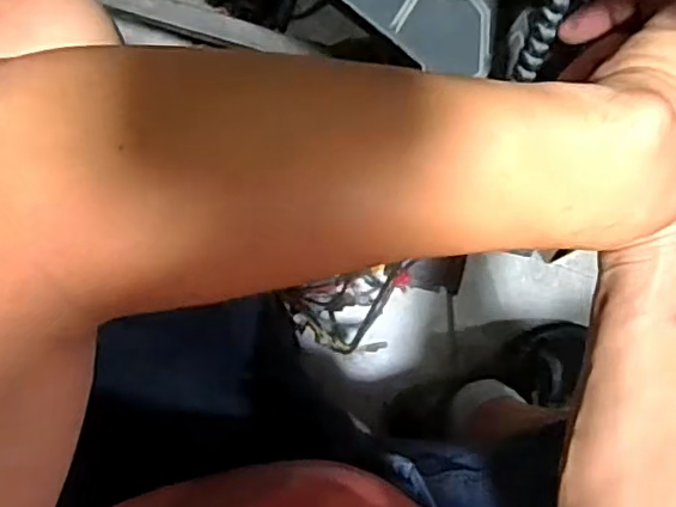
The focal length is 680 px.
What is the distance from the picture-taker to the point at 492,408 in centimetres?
70.2

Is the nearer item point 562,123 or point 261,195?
point 261,195

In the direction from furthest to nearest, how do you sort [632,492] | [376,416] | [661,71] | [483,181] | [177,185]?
[376,416] > [632,492] > [661,71] > [483,181] > [177,185]

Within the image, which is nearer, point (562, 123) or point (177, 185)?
point (177, 185)

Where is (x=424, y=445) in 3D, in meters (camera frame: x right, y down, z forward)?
(0.079, 0.178, 0.615)

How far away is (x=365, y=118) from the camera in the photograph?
217mm

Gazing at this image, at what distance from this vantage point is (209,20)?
2.096ft

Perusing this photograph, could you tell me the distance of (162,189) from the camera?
0.194 meters

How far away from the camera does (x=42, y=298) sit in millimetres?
181

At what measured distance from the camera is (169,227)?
0.641ft

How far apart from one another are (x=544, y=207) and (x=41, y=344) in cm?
17.5

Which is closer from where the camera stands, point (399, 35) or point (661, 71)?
point (661, 71)

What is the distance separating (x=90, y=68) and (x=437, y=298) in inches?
27.34

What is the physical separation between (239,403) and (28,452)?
0.311 metres

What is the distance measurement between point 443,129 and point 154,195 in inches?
3.83

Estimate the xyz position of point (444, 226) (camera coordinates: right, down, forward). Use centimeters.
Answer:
(3.7, -0.9, 23.8)

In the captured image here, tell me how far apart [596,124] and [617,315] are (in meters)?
0.202

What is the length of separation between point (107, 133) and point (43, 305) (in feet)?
0.166

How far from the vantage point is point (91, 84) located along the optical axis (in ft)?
0.636

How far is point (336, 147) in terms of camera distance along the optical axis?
0.212 m

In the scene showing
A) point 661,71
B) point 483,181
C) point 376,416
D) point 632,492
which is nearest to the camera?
point 483,181

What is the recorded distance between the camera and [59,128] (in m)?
0.188

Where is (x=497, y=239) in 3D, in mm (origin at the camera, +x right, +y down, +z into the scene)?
(57, -4, 247)
